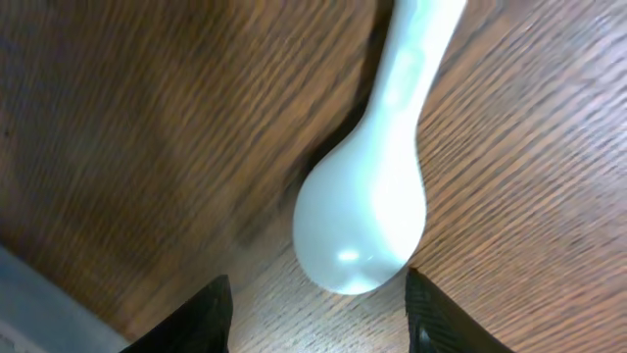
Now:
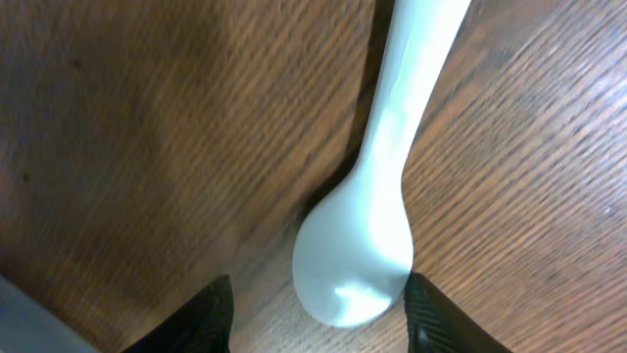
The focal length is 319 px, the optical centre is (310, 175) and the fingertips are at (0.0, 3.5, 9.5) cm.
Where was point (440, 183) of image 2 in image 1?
[458, 137]
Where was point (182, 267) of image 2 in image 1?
[177, 229]
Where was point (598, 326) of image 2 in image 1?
[621, 295]
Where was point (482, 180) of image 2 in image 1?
[506, 134]
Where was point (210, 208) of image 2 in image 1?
[204, 165]
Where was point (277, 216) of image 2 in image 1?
[277, 174]
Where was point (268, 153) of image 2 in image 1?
[268, 102]
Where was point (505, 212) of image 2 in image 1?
[529, 170]
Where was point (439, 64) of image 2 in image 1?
out of view
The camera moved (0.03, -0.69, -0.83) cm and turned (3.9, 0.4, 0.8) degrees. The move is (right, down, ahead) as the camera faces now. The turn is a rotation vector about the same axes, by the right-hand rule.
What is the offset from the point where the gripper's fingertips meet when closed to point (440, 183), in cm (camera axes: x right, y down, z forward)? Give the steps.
Match in image 1: (458, 137)
Lens distortion: small
Corrected for the turn = (458, 137) rotated by (-3.9, -0.4, -0.8) degrees = (454, 157)
Disparity in y = 157 − 183 = -26 px
Pixels from centre = 157 − 175 = -18 px
Depth = (focal length × move down − pixels from centre × move ahead) / disparity = (319 × (-0.69) − (-18) × (-0.83)) / (-26) = (-220.11 − 14.94) / (-26) = -235.05 / (-26) = 9.0 cm
Right of the camera = (x − centre x) × depth / focal length = (440 − 310) × 9.0 / 319 = 3.7 cm
Down from the camera = (y − centre y) × depth / focal length = (183 − 175) × 9.0 / 319 = 0.2 cm
Offset = (right, down, depth) − fingertips = (3.7, 0.2, 9.0) − (0.0, 3.5, 9.5) = (3.7, -3.3, -0.5) cm
Between the fingers? no
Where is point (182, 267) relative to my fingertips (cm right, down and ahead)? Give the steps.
Match in image 1: (177, 229)
Lens distortion: small
Corrected for the turn = (177, 229) rotated by (-3.9, -0.4, -0.8) degrees = (173, 254)
Disparity in y = 254 − 267 = -13 px
Pixels from centre = 254 − 175 = 79 px
Depth = (focal length × move down − pixels from centre × move ahead) / disparity = (319 × (-0.69) − 79 × (-0.83)) / (-13) = (-220.11 − (-65.57)) / (-13) = -154.54 / (-13) = 11.9 cm
Right of the camera = (x − centre x) × depth / focal length = (182 − 310) × 11.9 / 319 = -4.8 cm
Down from the camera = (y − centre y) × depth / focal length = (267 − 175) × 11.9 / 319 = 3.4 cm
Offset = (right, down, depth) − fingertips = (-4.8, 3.4, 11.9) − (0.0, 3.5, 9.5) = (-4.8, -0.1, 2.4) cm
Between the fingers? no
